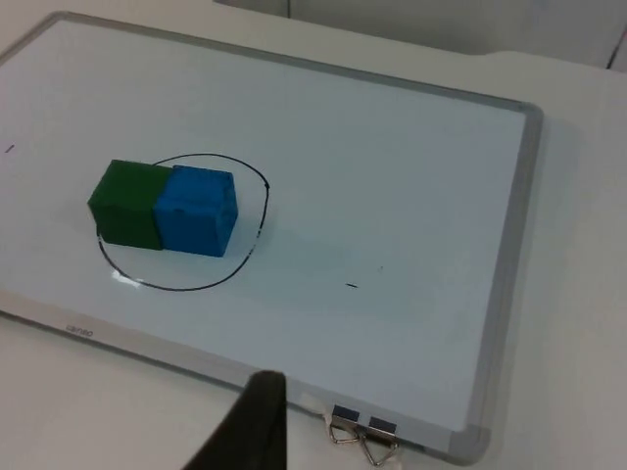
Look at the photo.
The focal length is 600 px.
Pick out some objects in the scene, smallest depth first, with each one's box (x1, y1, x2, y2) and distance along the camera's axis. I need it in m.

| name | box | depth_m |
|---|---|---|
| metal binder clip | [360, 417, 399, 467] | 0.394 |
| metal binder clip | [327, 405, 360, 445] | 0.400 |
| blue cube | [153, 165, 238, 258] | 0.451 |
| green cube | [88, 161, 171, 250] | 0.458 |
| whiteboard | [0, 16, 540, 447] | 0.520 |

